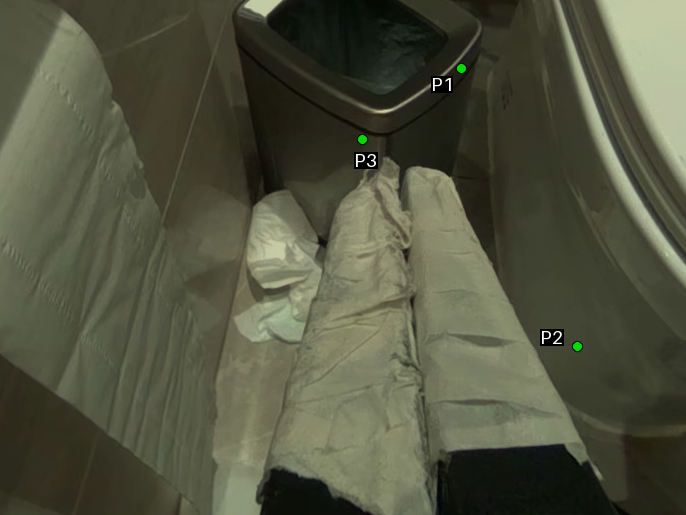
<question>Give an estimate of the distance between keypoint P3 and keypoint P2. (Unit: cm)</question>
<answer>29.9 centimeters</answer>
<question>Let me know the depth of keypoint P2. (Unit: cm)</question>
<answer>66.9 centimeters</answer>
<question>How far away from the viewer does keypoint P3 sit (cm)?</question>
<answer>63.6 centimeters</answer>
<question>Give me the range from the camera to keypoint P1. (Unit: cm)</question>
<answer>64.7 centimeters</answer>
